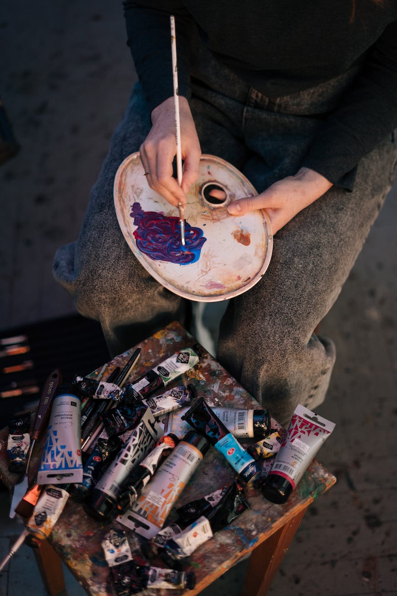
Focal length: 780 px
(1) Is the camera more than 200 cm away from the pink paint tube at x=296, y=453?
Solution: No
(2) Measure how far the paintbrush at x=176, y=124 and the blue paint tube at x=62, y=442 are from each other. (Unit: cm) Roughly is fine.
Solution: Approx. 45 cm
(3) What's the camera depth reading for the spot at x=162, y=52 in cm? Roughly is fine.
Solution: Approx. 121 cm
(4) How far does the camera sit from the blue paint tube at x=62, y=442 in cm? Roughly is fine.
Solution: Approx. 100 cm
(5) distance camera the paint tube at x=165, y=486
(Unit: cm) Roughly is fine.
Solution: Approx. 98 cm
(6) From the camera, how far is the round artist palette at x=206, y=232 in cm? Roughly is fine.
Solution: Approx. 115 cm
